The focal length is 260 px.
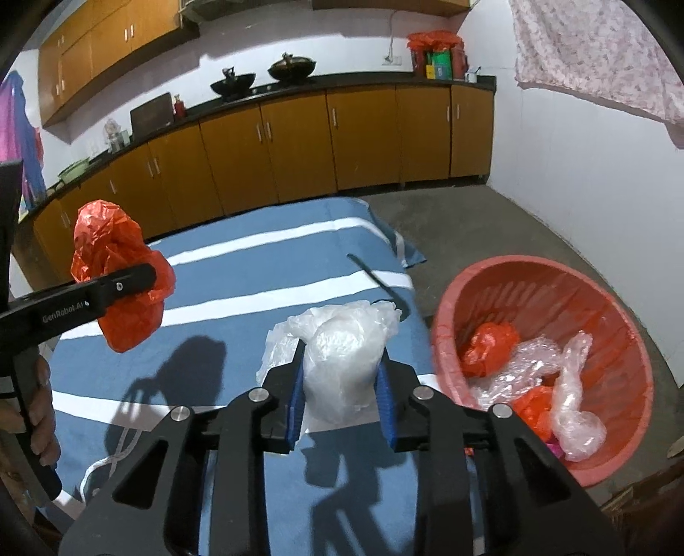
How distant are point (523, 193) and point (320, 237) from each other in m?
1.656

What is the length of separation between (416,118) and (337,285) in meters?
1.548

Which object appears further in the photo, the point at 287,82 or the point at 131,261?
the point at 287,82

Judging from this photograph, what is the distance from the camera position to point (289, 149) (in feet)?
4.585

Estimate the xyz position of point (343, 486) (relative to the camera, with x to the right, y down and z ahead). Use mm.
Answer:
(1, 127, 124)

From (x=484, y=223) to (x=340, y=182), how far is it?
90.2 centimetres

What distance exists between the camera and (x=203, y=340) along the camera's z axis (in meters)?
0.231

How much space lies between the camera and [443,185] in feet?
5.718

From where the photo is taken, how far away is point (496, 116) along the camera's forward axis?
134.6 cm

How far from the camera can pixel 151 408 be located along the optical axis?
0.556 ft

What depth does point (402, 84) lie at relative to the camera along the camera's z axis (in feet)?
4.008

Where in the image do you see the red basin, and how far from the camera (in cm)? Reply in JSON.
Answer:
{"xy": [492, 291], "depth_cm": 28.7}

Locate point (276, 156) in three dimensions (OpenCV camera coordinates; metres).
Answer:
(-0.388, -0.723, 1.409)

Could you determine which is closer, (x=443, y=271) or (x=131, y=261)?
(x=131, y=261)

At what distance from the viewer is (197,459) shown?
5.3 centimetres

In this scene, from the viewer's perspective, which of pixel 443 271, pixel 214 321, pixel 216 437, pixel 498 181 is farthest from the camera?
pixel 498 181

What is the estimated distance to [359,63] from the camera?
1.505m

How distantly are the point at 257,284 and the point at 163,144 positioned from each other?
1.570 m
